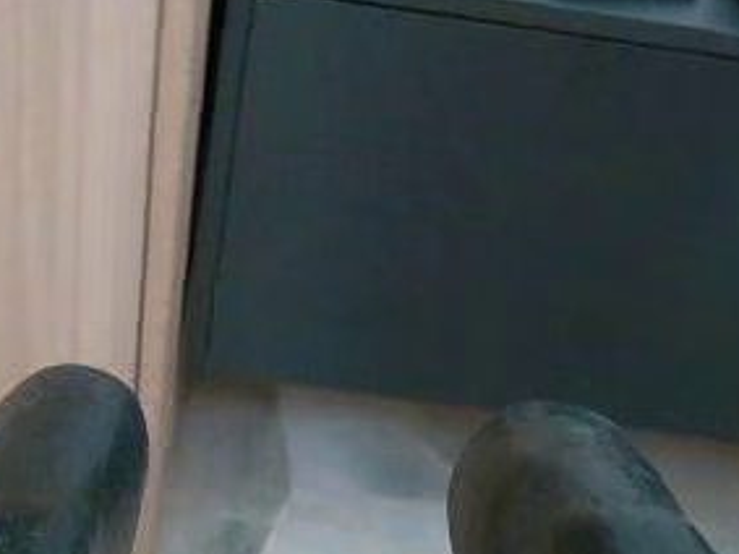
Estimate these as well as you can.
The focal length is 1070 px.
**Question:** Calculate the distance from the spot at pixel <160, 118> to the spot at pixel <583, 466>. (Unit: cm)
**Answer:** About 51.8 centimetres.

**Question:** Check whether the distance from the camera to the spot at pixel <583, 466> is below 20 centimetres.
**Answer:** Yes.

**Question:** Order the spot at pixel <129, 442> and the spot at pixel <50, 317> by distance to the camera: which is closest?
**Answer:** The closer one is the spot at pixel <129, 442>.

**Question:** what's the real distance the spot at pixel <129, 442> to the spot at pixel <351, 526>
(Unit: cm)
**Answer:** My estimate is 103.0 centimetres.

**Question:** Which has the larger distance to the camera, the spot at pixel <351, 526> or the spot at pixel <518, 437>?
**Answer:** The spot at pixel <351, 526>, it's more distant.

